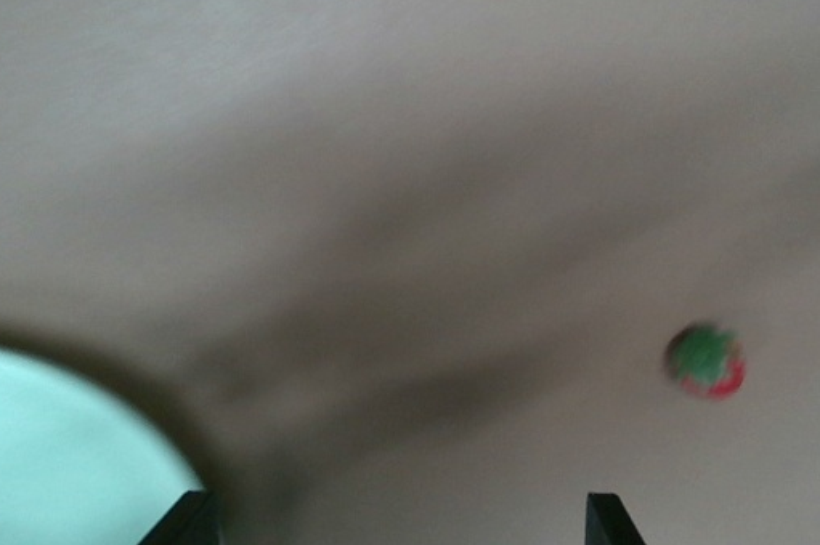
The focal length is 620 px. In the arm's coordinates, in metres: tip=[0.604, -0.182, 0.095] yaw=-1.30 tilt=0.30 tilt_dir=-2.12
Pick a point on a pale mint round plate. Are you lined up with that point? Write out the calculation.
Pale mint round plate: pixel (47, 476)
Spot straight below the gripper: (366, 348)
Error right in the picture ≈ -0.128 m
Error up in the picture ≈ -0.037 m
Picture right, in the arm's axes = (cos(yaw), sin(yaw)) = (cos(-1.30), sin(-1.30)) = (0.267, -0.964)
Picture up, in the arm's axes = (-sin(yaw), cos(yaw)) = (0.964, 0.267)
Move = error right × picture right + error up × picture up = -0.128 × (0.267, -0.964) + (-0.037) × (0.964, 0.267) = (-0.070, 0.114) m
Goal = tip + move = (0.604, -0.182) + (-0.070, 0.114) = (0.534, -0.068) m
Distance to move = √((-0.070)² + 0.114²) = 0.134 m
Lined up (within 0.02 m)? 0.134 ≥ 0.02, so no
